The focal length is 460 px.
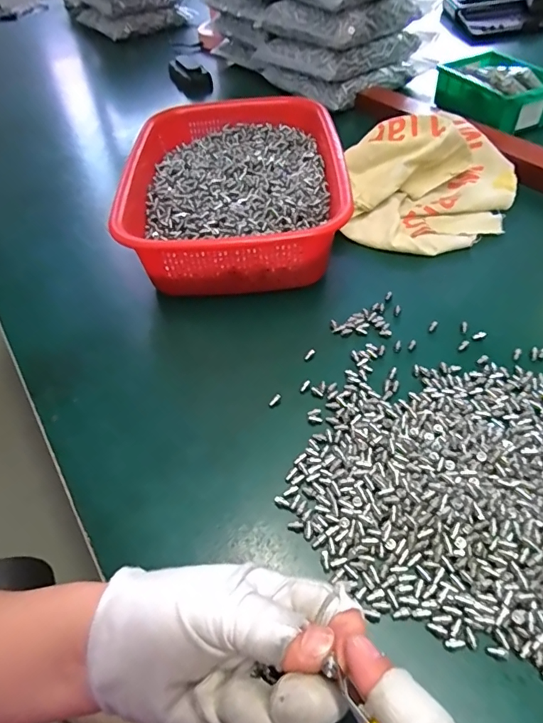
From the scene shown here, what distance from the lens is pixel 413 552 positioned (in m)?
0.261

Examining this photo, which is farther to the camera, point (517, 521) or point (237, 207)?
point (237, 207)

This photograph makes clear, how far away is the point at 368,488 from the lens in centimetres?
28.2

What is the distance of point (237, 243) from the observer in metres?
0.358

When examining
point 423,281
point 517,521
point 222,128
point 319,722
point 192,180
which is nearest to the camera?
point 319,722

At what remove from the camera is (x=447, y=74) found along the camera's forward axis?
0.616 m

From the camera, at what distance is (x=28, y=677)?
0.217 meters

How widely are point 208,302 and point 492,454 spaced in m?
0.267

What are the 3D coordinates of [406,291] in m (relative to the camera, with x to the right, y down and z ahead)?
(0.120, -0.063, 0.410)

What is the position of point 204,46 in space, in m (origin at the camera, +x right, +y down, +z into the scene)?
(-0.138, -0.648, 0.944)

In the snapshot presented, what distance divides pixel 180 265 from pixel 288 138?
0.809 feet

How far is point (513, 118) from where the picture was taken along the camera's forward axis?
1.862 feet

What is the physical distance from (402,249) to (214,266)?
0.187 m

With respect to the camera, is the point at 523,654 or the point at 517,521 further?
the point at 517,521

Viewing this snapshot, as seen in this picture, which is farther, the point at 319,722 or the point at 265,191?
the point at 265,191

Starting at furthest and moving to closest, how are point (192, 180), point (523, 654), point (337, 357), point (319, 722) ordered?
point (192, 180), point (337, 357), point (523, 654), point (319, 722)

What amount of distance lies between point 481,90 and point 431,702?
25.80 inches

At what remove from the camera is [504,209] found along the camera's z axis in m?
0.474

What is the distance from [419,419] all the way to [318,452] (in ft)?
0.245

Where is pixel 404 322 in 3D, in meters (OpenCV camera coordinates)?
(0.111, -0.033, 0.386)

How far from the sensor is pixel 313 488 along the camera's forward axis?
29.0 cm

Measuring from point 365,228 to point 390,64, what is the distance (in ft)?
1.259

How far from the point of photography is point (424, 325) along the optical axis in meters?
0.381
